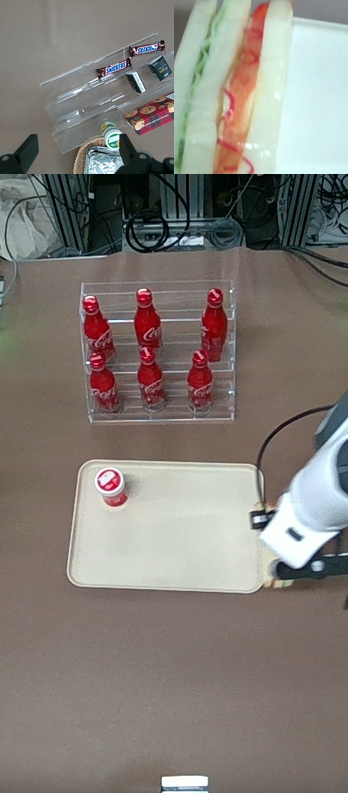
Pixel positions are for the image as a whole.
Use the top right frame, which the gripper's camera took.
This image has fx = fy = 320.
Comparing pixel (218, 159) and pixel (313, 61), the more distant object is pixel (313, 61).
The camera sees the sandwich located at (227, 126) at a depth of 114mm.
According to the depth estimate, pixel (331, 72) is 331mm from the camera.
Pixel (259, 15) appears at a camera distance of 136mm.
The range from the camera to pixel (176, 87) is 127mm.
